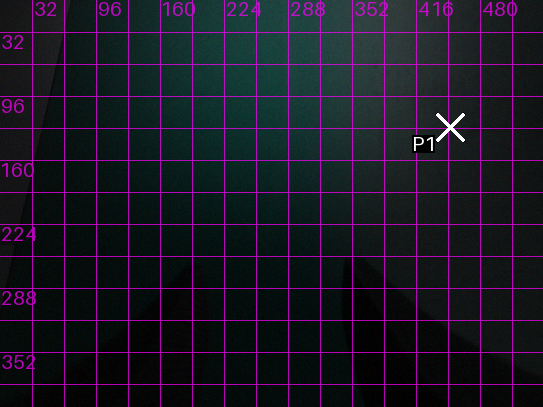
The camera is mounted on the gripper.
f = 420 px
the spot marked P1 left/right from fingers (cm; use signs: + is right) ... 11.8
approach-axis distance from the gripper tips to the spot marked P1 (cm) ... 16.7
